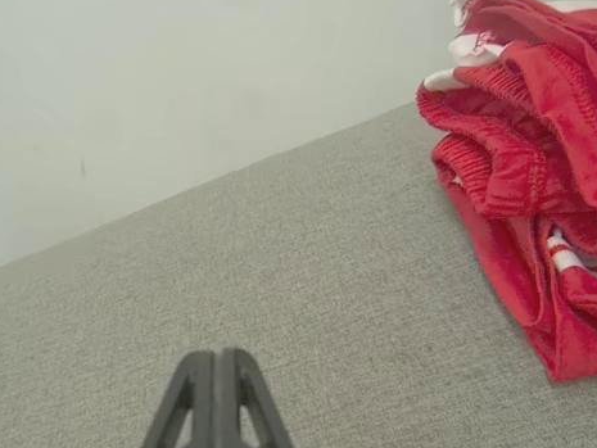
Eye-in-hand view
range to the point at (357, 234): 12.5 inches
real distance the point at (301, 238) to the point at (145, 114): 13.9 inches
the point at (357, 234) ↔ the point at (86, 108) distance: 15.7 inches
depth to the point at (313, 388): 9.2 inches
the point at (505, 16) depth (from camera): 10.9 inches
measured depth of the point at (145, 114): 24.9 inches
